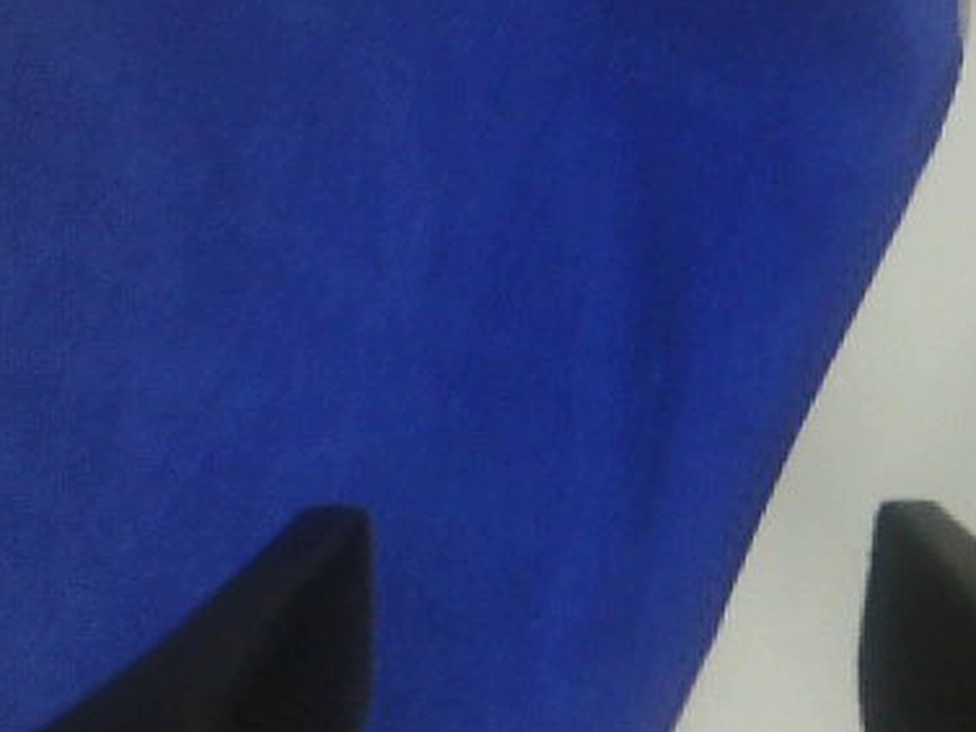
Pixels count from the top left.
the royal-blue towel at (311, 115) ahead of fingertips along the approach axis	174 millimetres.
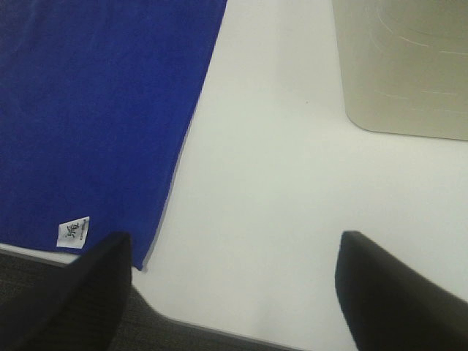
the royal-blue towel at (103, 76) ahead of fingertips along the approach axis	370 millimetres.
